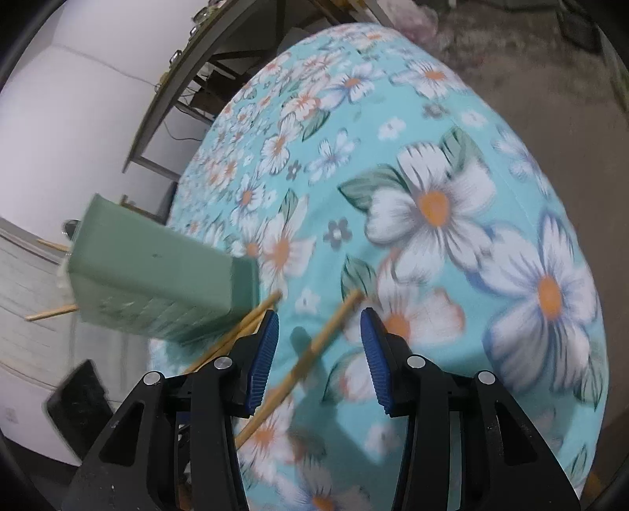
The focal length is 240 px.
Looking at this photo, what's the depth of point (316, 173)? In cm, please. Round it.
17

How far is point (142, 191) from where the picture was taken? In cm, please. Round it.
127

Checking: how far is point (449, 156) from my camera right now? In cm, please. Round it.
10

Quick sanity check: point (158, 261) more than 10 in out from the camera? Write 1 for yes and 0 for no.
0

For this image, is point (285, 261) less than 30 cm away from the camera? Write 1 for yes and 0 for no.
1

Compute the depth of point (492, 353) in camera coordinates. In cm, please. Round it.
7

